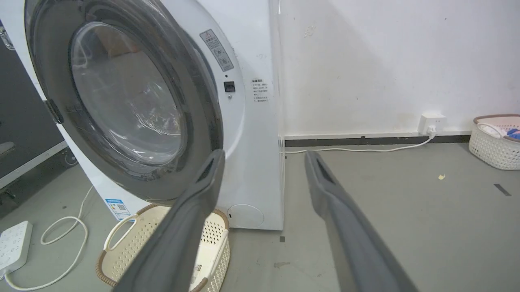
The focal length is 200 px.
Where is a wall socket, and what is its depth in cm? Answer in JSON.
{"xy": [436, 120], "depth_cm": 90.3}
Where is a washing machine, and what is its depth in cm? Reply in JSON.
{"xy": [105, 68], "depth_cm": 45.7}
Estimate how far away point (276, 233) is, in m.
0.661
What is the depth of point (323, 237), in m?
0.631
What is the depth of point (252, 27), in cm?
35.0
